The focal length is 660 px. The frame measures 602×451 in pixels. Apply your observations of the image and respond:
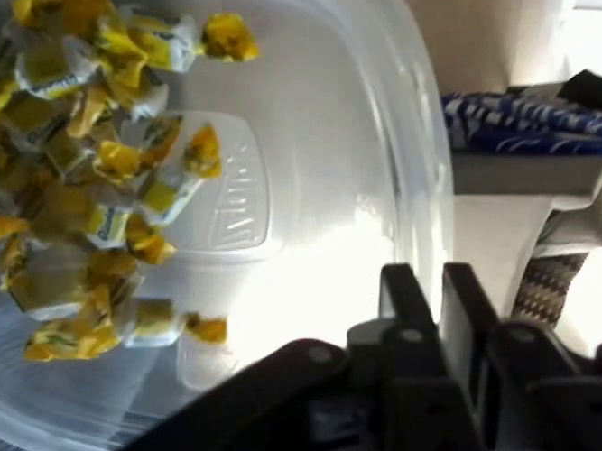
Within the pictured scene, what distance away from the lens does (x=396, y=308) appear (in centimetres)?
14.4

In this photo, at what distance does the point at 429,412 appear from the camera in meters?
0.095

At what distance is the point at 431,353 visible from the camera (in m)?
0.122

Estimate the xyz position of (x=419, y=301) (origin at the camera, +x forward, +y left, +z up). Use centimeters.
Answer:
(14.4, -2.6, -1.7)

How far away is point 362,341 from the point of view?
0.132m

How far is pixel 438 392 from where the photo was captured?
0.328 ft

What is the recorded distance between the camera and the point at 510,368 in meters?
0.116

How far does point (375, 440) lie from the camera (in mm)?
123

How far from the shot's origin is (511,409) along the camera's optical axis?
0.115 meters

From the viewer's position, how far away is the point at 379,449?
0.118 metres
